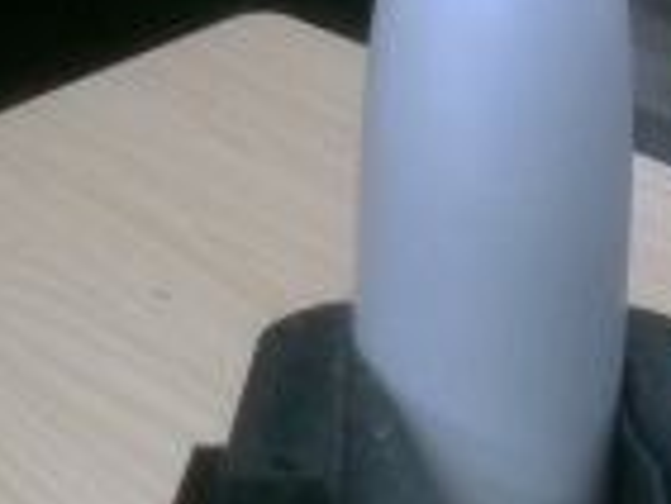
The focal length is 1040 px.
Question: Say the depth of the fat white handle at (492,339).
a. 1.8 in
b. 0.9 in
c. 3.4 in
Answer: c

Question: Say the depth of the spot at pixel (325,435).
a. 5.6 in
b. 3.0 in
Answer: b

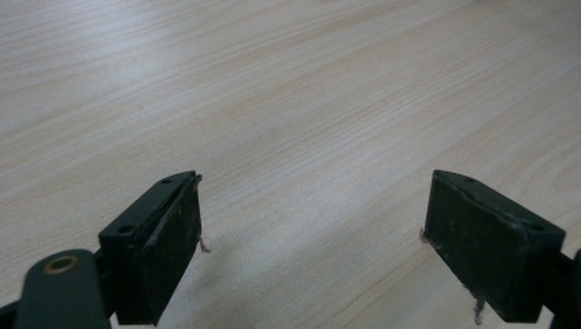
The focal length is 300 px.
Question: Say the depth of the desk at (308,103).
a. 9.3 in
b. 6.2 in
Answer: b

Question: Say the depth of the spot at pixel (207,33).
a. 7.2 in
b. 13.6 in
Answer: a

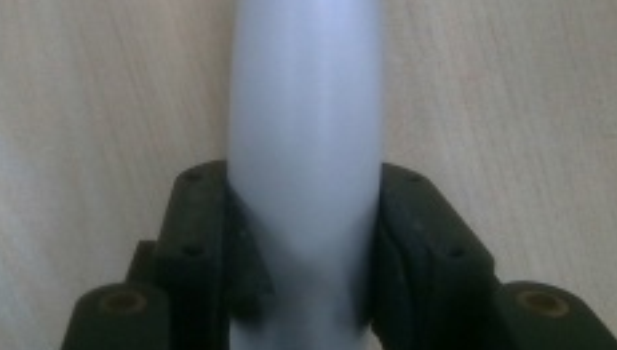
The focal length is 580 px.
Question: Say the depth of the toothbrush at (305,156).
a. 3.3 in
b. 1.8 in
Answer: a

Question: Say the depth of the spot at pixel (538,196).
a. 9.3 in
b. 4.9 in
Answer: b

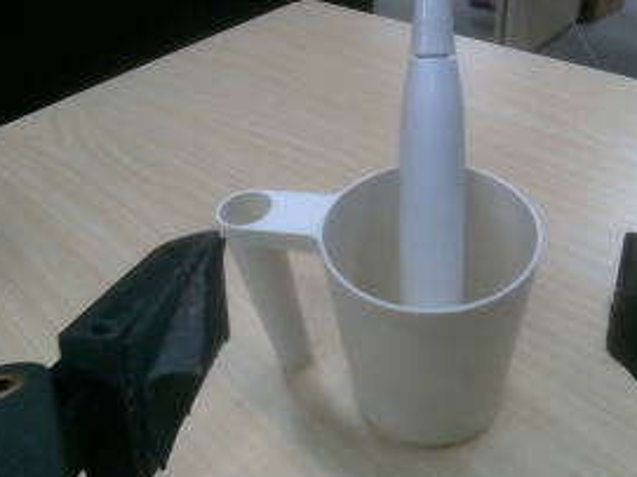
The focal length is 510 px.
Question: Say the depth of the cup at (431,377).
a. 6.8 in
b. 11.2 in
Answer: a

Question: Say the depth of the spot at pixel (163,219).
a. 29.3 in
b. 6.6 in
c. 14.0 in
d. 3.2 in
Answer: c

